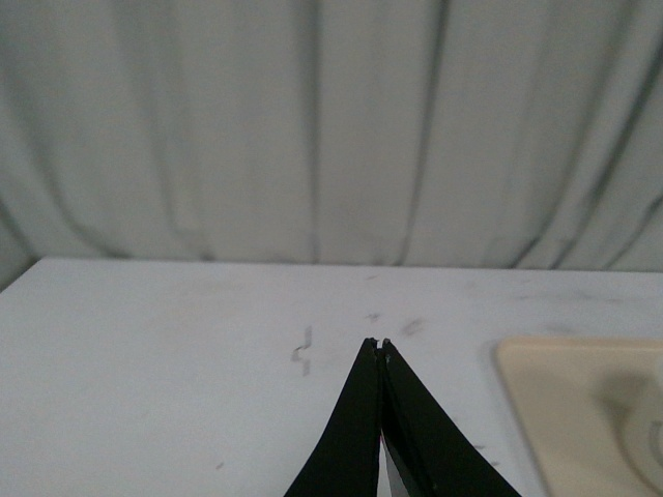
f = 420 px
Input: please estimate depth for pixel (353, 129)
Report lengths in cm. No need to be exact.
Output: about 44 centimeters
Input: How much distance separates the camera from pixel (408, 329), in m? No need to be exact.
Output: about 0.47 meters
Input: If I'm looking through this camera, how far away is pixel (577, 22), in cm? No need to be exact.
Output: about 39 centimeters
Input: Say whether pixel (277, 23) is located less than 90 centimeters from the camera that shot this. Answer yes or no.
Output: yes
